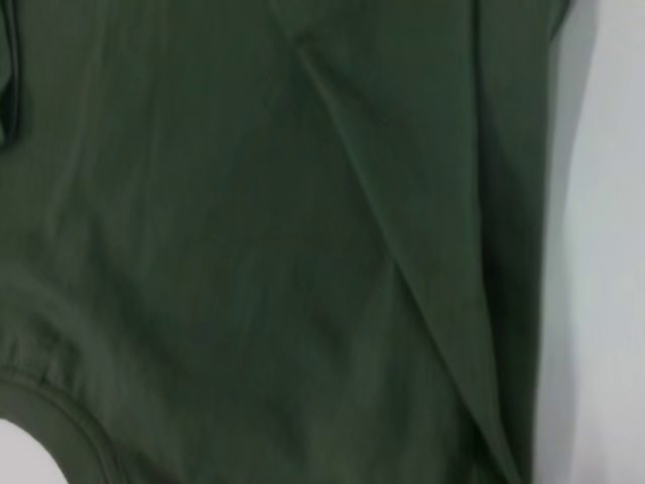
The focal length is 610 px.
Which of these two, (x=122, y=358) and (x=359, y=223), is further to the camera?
(x=122, y=358)

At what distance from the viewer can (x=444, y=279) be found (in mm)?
225

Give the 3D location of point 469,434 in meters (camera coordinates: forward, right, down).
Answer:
(0.213, 0.049, 0.066)

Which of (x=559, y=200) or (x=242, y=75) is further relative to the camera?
(x=242, y=75)

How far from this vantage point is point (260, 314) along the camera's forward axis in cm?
26.1

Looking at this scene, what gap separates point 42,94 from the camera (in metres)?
0.351

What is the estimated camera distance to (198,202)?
0.286 meters

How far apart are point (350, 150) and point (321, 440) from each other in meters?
0.117

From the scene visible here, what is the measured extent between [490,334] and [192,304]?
134 mm

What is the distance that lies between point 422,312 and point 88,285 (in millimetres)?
174

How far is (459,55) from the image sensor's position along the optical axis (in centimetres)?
23.6

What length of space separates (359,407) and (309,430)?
0.024 m

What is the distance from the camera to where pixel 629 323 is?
7.80 inches

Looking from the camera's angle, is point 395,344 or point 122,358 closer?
point 395,344

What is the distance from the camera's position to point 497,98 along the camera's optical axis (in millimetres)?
229

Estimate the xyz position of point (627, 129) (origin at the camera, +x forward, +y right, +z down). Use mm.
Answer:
(208, 101, -38)

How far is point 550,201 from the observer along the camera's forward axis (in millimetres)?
216

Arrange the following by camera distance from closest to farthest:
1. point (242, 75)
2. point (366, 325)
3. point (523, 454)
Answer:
point (523, 454) → point (366, 325) → point (242, 75)

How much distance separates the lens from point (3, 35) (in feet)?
1.224

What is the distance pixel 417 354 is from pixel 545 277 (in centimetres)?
5.3

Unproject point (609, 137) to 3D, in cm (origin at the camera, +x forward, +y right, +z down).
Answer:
(21.1, 9.6, -3.6)

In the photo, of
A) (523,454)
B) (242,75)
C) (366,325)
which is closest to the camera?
(523,454)
